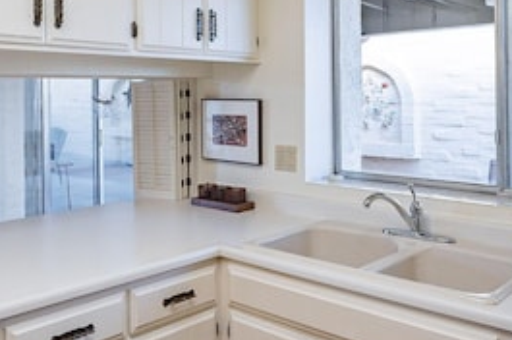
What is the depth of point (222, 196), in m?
2.59
